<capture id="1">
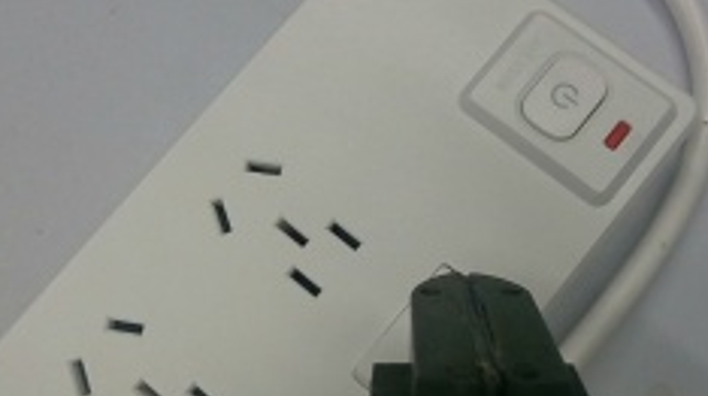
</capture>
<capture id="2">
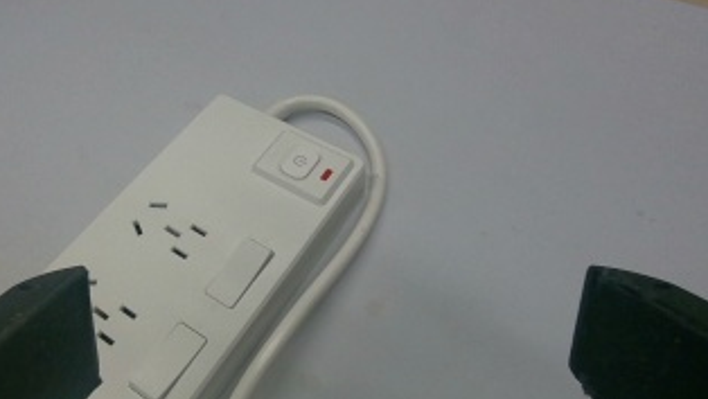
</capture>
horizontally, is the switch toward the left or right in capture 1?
right
